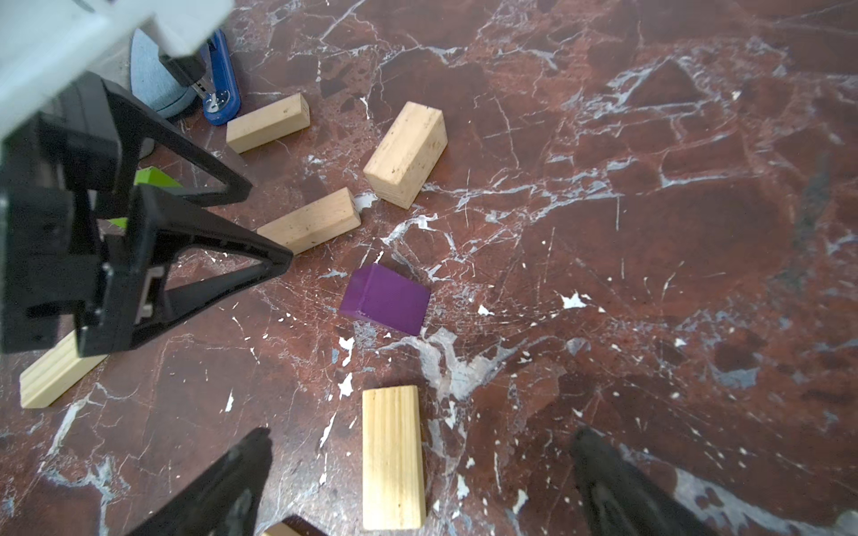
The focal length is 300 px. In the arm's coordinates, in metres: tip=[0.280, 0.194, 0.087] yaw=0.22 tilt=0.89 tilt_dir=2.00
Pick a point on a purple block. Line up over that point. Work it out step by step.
Purple block: pixel (385, 298)
Spot straight below the gripper: (450, 427)
Offset right in the image ≈ -0.031 m
Offset up in the image ≈ 0.065 m
Image right, in the arm's axes = (cos(yaw), sin(yaw)) = (cos(0.22), sin(0.22)) = (0.976, 0.218)
Image up, in the arm's axes = (-sin(yaw), cos(yaw)) = (-0.218, 0.976)
Move = offset right * image right + offset up * image up = -0.031 * (0.976, 0.218) + 0.065 * (-0.218, 0.976) = (-0.044, 0.057) m
Goal = tip + move = (0.280, 0.194) + (-0.044, 0.057) = (0.236, 0.251) m
Length of the move = sqrt((-0.044)^2 + 0.057^2) = 0.072 m
Lined up before the move (within 0.02 m)? 0.072 >= 0.02, so no
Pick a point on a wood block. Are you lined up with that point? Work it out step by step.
Wood block: pixel (400, 164)
Spot straight below the gripper: (450, 427)
Offset right in the image ≈ -0.020 m
Offset up in the image ≈ 0.147 m
Image right, in the arm's axes = (cos(yaw), sin(yaw)) = (cos(0.22), sin(0.22)) = (0.976, 0.218)
Image up, in the arm's axes = (-sin(yaw), cos(yaw)) = (-0.218, 0.976)
Move = offset right * image right + offset up * image up = -0.020 * (0.976, 0.218) + 0.147 * (-0.218, 0.976) = (-0.052, 0.139) m
Goal = tip + move = (0.280, 0.194) + (-0.052, 0.139) = (0.228, 0.333) m
Length of the move = sqrt((-0.052)^2 + 0.139^2) = 0.148 m
Lined up (within 0.02 m)? 0.148 >= 0.02, so no
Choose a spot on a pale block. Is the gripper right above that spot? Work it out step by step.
Pale block: pixel (278, 119)
Spot straight below the gripper: (450, 427)
Offset right in the image ≈ -0.137 m
Offset up in the image ≈ 0.229 m
Image right, in the arm's axes = (cos(yaw), sin(yaw)) = (cos(0.22), sin(0.22)) = (0.976, 0.218)
Image up, in the arm's axes = (-sin(yaw), cos(yaw)) = (-0.218, 0.976)
Move = offset right * image right + offset up * image up = -0.137 * (0.976, 0.218) + 0.229 * (-0.218, 0.976) = (-0.184, 0.194) m
Goal = tip + move = (0.280, 0.194) + (-0.184, 0.194) = (0.096, 0.388) m
Length of the move = sqrt((-0.184)^2 + 0.194^2) = 0.267 m
Lined up (within 0.02 m)? 0.267 >= 0.02, so no
